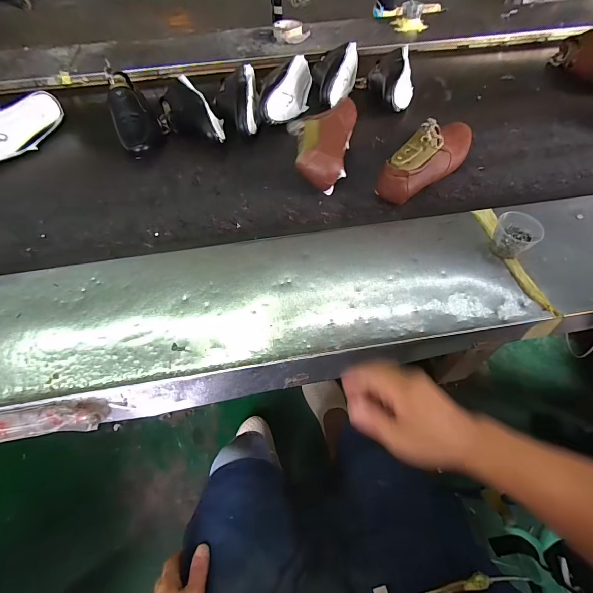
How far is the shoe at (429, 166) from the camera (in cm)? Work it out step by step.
Edge pixels: (463, 122), (388, 202)
Actual span across the view: about 21.5 cm
Apparent span = sqrt((463 - 388)^2 + (202 - 122)^2) = 110 px
Focal length: about 340 px
Depth = focal length * actual span / apparent span = 340 * 21.5 / 110 = 66.5 cm
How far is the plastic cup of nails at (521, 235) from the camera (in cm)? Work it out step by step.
Edge pixels: (492, 234), (544, 234)
Actual span across the view: about 8.0 cm
Apparent span = 544 - 492 = 52 px
Depth = focal length * actual span / apparent span = 340 * 8.0 / 52 = 52.3 cm
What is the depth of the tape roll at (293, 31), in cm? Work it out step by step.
Edge pixels: (272, 29), (310, 33)
Actual span across the view: about 11.5 cm
Apparent span = sqrt((310 - 272)^2 + (33 - 29)^2) = 38 px
Depth = focal length * actual span / apparent span = 340 * 11.5 / 38 = 102.9 cm
